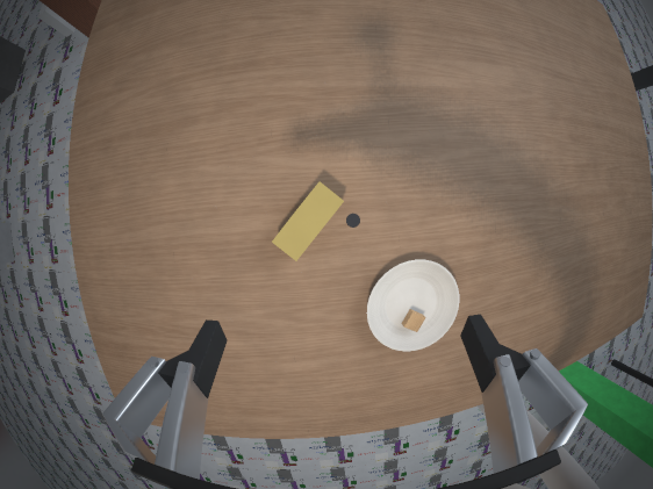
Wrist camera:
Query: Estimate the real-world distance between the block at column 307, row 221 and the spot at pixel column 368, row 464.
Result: 161.0cm
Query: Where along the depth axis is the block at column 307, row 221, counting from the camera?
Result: 38.1cm
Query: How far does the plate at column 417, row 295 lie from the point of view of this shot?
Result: 44.7cm
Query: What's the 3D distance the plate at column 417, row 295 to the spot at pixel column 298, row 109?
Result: 36.1cm
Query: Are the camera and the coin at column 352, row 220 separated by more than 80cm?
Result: No
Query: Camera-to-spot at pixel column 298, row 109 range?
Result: 40.7cm
